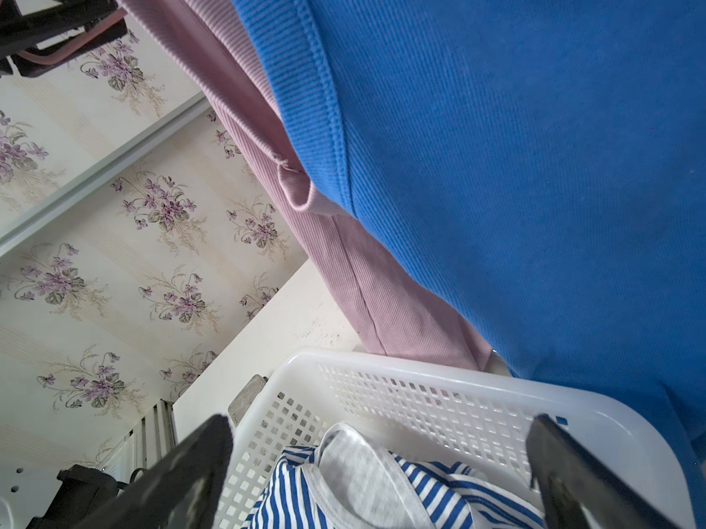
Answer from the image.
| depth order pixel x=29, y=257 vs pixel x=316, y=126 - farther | pixel x=29, y=257 |
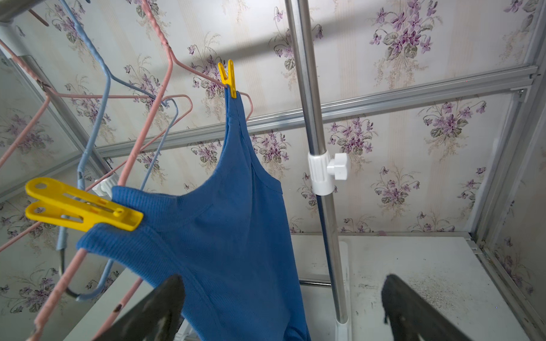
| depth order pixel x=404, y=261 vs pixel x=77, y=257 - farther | pixel x=404, y=261 |
